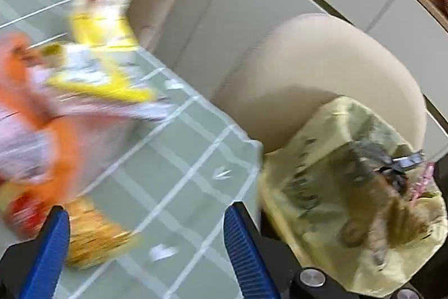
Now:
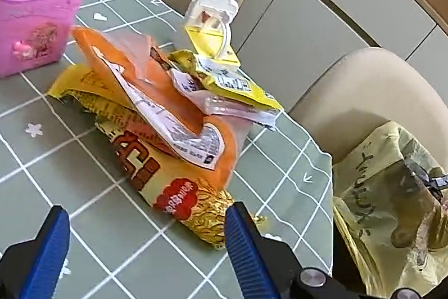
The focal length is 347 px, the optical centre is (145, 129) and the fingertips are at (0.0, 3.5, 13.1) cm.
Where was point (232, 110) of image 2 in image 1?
[93, 106]
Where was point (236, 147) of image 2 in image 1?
[83, 152]
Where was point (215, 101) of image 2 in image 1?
[69, 99]
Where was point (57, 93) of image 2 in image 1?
out of view
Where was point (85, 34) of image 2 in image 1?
out of view
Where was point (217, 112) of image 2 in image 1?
[68, 112]
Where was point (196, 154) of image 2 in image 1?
[16, 166]
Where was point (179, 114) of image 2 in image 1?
[32, 117]
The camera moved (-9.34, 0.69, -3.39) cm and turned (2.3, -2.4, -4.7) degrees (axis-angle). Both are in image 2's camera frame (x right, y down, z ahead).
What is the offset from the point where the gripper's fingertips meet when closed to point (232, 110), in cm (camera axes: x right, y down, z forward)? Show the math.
In image 1: (93, 106)
Lens distortion: small
Corrected for the turn = (93, 106) rotated by (-2.3, 2.4, 4.7) degrees = (109, 116)
Disparity in x = 109 - 232 = -123 px
Pixels from centre = 109 - 145 = -36 px
Depth = (focal length · move right - pixels from centre · move ahead) / disparity = (347 · (-9.34) - (-36) · (-3.39)) / (-123) = (-3240.98 - 122.04) / (-123) = -3363.02 / (-123) = 27.3 cm
Right of the camera ≈ 7.0 cm
Down from the camera ≈ -1.6 cm
From the fingertips = (right, down, depth) - fingertips = (7.0, -1.6, 27.3) - (0.0, 3.5, 13.1) = (7.0, -5.1, 14.2) cm
Between the fingers? no
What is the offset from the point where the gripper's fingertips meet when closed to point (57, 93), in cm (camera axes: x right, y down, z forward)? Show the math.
In image 1: out of view, so can't triangulate
Depth by eye ≈ 27.5 cm
Right of the camera ≈ -7.2 cm
Down from the camera ≈ -3.0 cm
From the fingertips = (right, down, depth) - fingertips = (-7.2, -3.0, 27.5) - (0.0, 3.5, 13.1) = (-7.2, -6.5, 14.4) cm
Between the fingers? no
